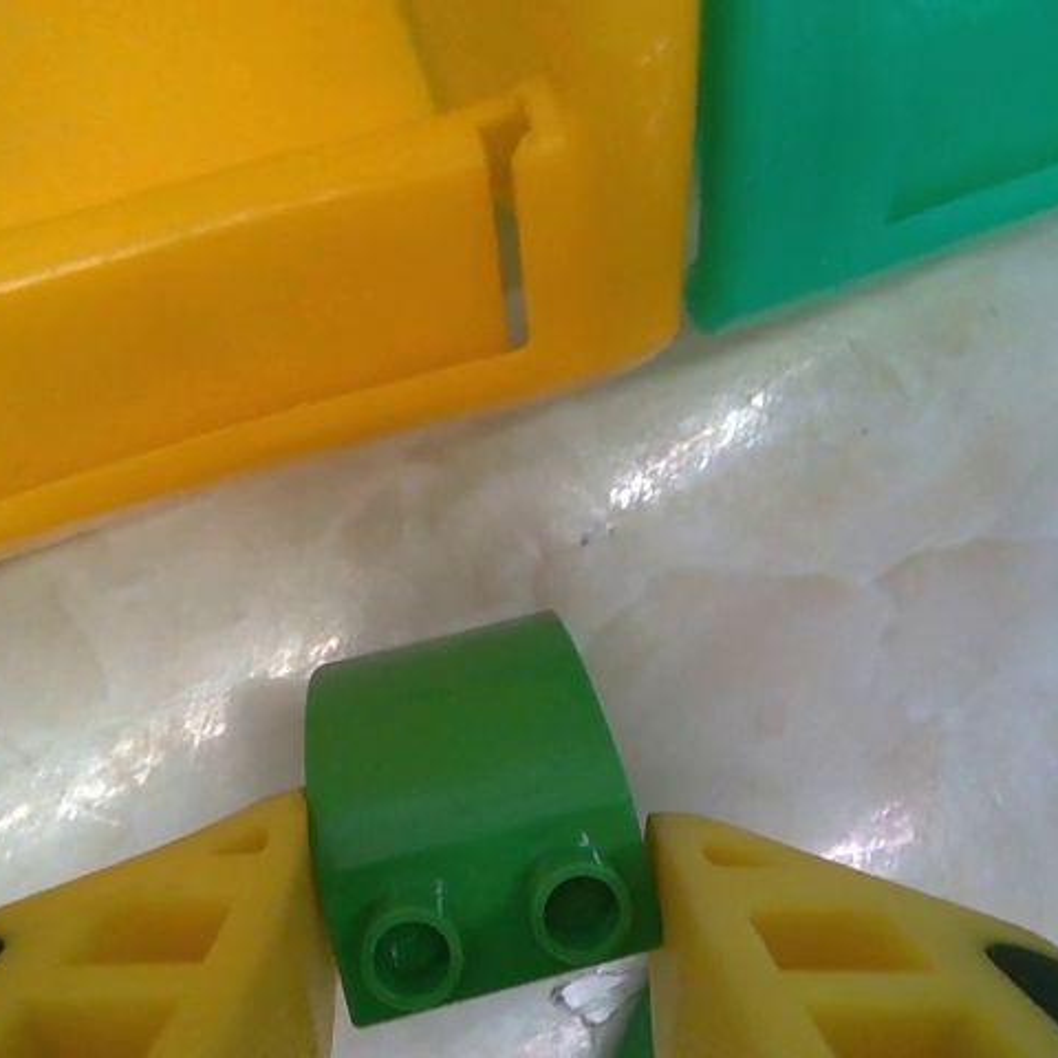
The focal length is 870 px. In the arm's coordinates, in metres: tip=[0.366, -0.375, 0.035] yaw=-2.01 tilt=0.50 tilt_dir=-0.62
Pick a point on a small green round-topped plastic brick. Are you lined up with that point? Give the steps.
Small green round-topped plastic brick: pixel (468, 761)
Going straight down, the gripper lands at: (493, 852)
Gap right in the picture ≈ -0.004 m
Gap up in the picture ≈ 0.011 m
Picture right, in the arm's axes = (cos(yaw), sin(yaw)) = (cos(-2.01), sin(-2.01)) = (-0.425, -0.905)
Picture up, in the arm's axes = (-sin(yaw), cos(yaw)) = (0.905, -0.425)
Move = gap right × picture right + gap up × picture up = -0.004 × (-0.425, -0.905) + 0.011 × (0.905, -0.425) = (0.012, -0.001) m
Goal = tip + move = (0.366, -0.375) + (0.012, -0.001) = (0.378, -0.376) m
Distance to move = √(0.012² + (-0.001)²) = 0.012 m
Lined up (within 0.02 m)? 0.012 < 0.02, so yes
